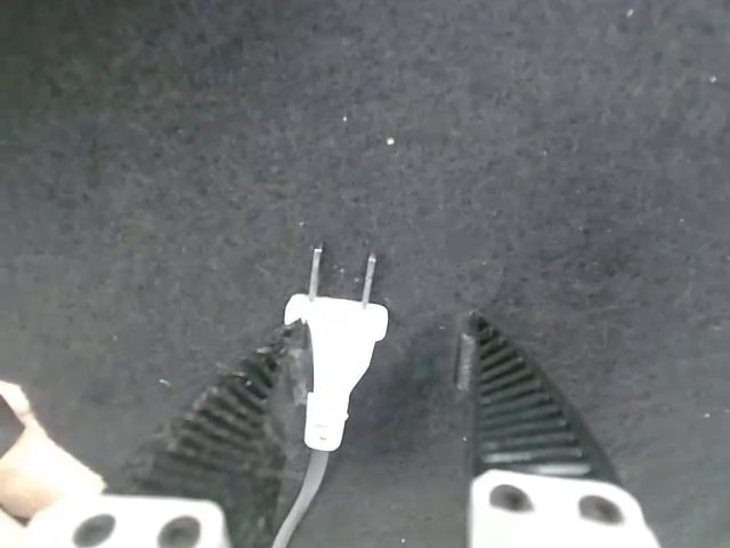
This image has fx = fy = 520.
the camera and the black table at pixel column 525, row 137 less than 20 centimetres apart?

yes

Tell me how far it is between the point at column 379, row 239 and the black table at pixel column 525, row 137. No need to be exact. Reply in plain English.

About 4 centimetres, straight-line.

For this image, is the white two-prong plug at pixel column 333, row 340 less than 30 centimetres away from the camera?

yes

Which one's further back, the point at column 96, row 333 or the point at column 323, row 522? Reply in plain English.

The more distant is the point at column 323, row 522.

